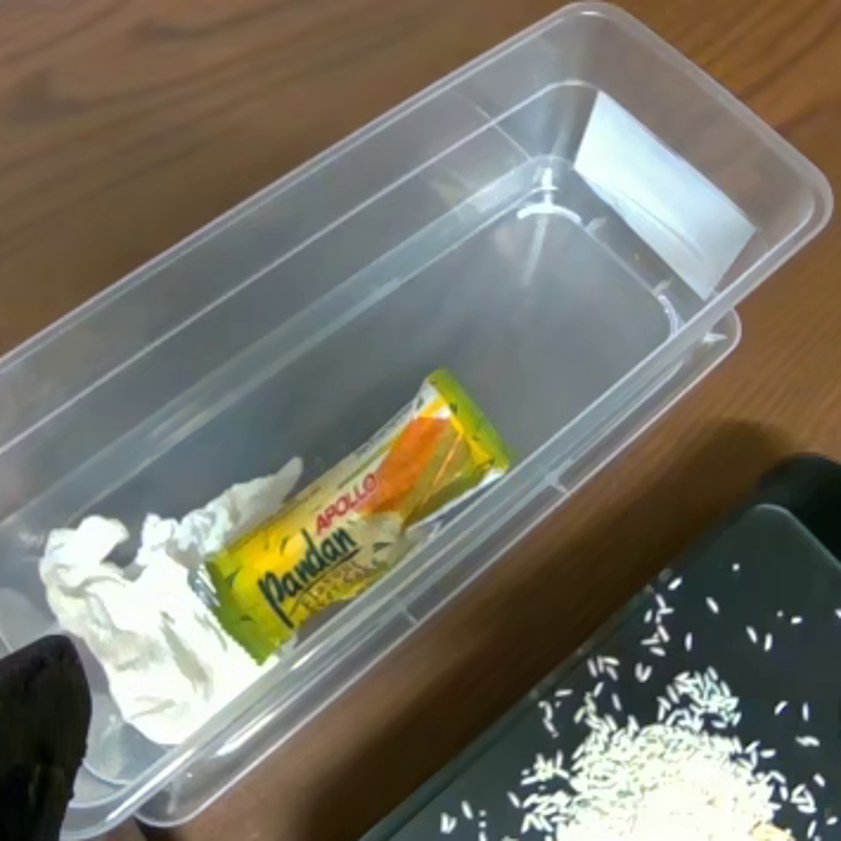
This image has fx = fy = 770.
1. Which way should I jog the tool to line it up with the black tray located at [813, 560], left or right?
That's right.
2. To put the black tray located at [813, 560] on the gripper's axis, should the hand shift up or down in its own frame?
In the end effector's frame, the vertical direction toward the black tray located at [813, 560] is down.
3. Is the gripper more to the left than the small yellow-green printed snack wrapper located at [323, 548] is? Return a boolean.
False
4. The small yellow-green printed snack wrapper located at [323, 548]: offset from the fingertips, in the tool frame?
Shift 0.051 m to the left, 0.099 m down and 0.182 m forward.
